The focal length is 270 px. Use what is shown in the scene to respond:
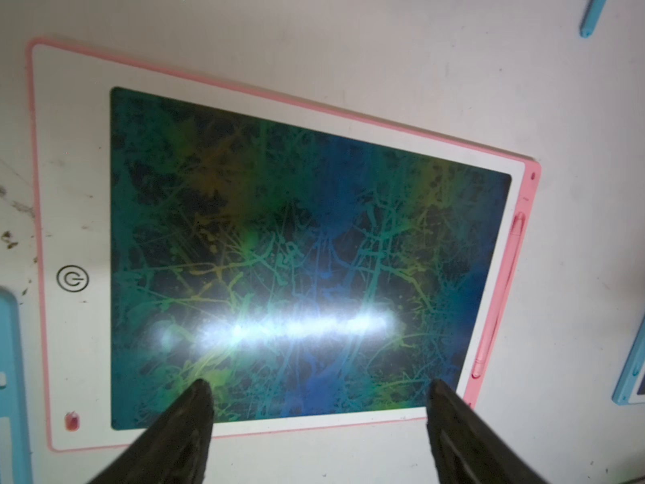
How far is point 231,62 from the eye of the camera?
131 millimetres

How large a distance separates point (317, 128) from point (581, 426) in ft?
1.210

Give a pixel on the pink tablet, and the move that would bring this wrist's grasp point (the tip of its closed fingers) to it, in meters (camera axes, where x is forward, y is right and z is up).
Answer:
[302,250], offset (0.063, -0.011, 0.045)

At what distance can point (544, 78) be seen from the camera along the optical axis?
0.177m

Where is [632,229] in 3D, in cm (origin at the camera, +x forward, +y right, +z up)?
(22.9, 26.0, 1.0)

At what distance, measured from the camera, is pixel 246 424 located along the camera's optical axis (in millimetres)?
174

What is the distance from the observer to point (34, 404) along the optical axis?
14.0 cm

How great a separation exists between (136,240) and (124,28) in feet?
0.293

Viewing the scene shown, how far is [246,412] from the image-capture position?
17.1cm

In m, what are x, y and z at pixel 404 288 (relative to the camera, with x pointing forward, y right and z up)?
(0.182, 0.054, -0.029)

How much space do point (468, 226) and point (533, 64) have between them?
10.3cm

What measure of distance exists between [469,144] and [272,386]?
192mm

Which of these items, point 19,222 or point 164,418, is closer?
point 164,418

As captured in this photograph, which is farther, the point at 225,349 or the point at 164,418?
the point at 225,349

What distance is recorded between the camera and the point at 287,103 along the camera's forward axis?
14.1 centimetres

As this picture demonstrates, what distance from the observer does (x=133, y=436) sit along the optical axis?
0.157m

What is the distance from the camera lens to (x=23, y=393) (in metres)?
0.137

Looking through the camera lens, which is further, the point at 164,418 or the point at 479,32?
the point at 479,32
